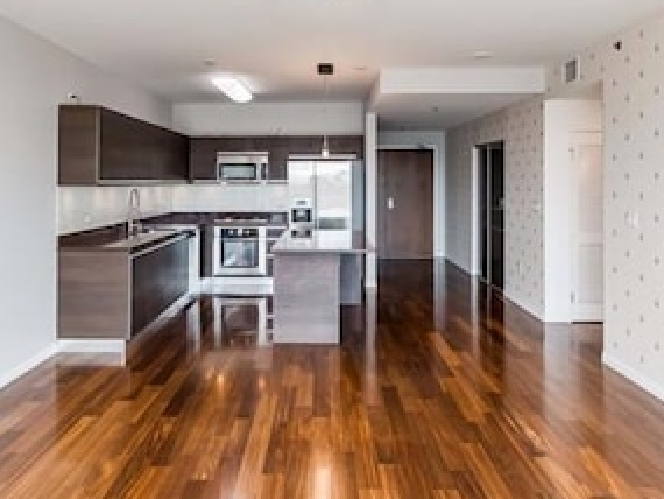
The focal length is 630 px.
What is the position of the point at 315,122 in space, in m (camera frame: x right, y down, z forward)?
(-0.24, -1.79, 8.71)

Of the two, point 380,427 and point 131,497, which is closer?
point 131,497

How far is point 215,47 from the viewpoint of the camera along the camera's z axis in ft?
16.8

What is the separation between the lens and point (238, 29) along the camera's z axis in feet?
14.8

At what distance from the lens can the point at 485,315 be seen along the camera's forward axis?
6.73m

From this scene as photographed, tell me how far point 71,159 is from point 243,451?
298cm

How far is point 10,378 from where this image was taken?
175 inches

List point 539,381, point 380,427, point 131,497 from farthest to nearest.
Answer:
point 539,381, point 380,427, point 131,497

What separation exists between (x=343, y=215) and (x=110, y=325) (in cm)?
394

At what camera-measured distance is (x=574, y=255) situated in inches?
247

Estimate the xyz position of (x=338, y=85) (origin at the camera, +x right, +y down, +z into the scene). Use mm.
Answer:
(73, -1883, 7061)

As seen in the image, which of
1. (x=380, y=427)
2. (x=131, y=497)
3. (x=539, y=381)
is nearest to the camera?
(x=131, y=497)

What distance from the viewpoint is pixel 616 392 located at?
433 centimetres

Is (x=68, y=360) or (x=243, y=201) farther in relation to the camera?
(x=243, y=201)

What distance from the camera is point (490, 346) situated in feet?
18.1

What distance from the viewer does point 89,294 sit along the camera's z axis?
16.8ft

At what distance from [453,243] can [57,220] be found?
22.9ft

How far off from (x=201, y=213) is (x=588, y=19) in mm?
5709

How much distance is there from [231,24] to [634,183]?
312 cm

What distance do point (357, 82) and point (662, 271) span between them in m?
3.85

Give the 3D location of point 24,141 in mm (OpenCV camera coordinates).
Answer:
(-2239, -799, 4527)

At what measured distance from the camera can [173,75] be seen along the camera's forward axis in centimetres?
640

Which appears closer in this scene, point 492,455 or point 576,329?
point 492,455
